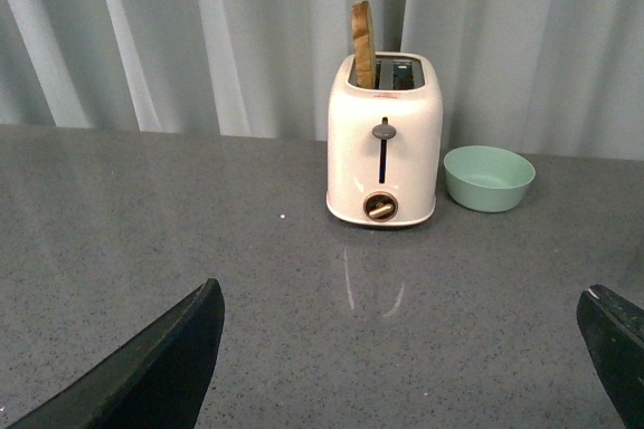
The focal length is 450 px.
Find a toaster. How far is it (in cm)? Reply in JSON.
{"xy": [384, 127], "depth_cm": 44.9}
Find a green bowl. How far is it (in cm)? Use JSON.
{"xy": [477, 172], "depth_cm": 65.7}
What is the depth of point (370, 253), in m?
0.512
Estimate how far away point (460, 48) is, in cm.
67.5
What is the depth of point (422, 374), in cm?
37.0
